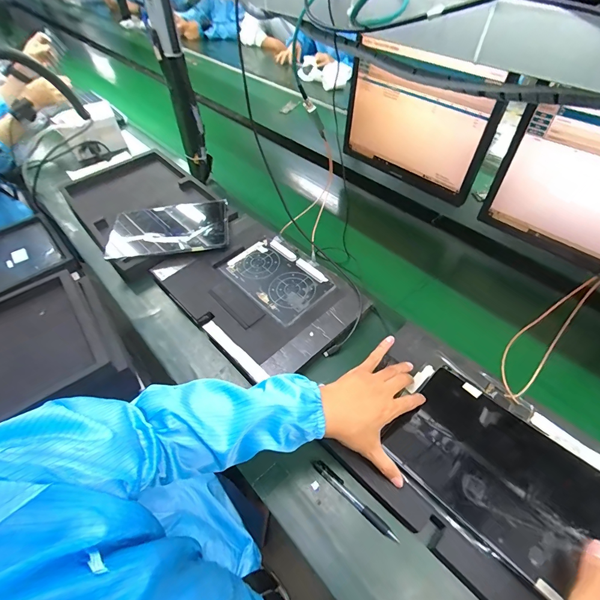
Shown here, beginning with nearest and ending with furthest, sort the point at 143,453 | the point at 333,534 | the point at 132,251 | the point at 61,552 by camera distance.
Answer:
1. the point at 61,552
2. the point at 143,453
3. the point at 333,534
4. the point at 132,251

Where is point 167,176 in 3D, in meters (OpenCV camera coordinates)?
(-0.312, -0.291, 0.796)

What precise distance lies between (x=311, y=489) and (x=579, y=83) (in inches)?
20.77

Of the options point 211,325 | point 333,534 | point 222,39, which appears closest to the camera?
point 333,534

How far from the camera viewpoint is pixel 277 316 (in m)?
0.600

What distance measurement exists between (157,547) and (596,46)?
1.949 ft

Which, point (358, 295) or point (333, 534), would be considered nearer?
point (333, 534)

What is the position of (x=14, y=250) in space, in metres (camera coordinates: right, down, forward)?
(-0.645, -0.112, 0.764)

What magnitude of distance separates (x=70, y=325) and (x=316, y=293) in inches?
16.76

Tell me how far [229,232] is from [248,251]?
0.060m

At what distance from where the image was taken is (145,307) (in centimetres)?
62.2

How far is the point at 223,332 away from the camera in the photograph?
0.591 metres

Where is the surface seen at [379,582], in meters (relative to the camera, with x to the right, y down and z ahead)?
(0.093, 0.334, 0.400)

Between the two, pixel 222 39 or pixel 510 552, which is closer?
pixel 510 552

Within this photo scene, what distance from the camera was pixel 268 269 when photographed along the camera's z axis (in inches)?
26.01

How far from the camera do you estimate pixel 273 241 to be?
698 millimetres

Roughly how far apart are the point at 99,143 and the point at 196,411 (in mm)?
675

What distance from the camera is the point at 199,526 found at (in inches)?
21.30

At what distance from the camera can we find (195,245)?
66.4cm

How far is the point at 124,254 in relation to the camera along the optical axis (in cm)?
64.8

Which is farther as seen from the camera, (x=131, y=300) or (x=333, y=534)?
(x=131, y=300)

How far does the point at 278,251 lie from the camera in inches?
27.01

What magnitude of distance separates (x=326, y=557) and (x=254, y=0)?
2.412 ft
